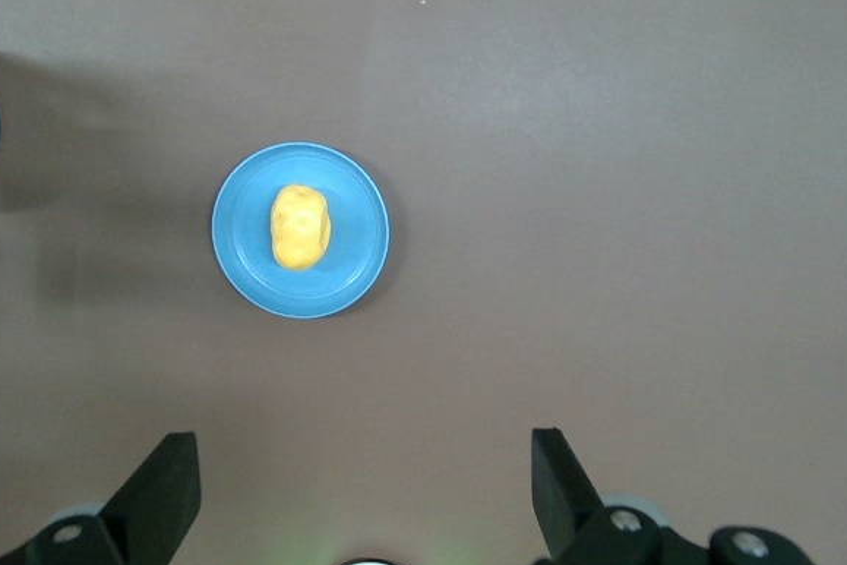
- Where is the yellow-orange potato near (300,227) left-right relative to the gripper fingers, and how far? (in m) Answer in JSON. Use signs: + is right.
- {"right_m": -0.092}
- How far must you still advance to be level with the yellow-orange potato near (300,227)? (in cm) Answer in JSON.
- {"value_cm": 43.5}
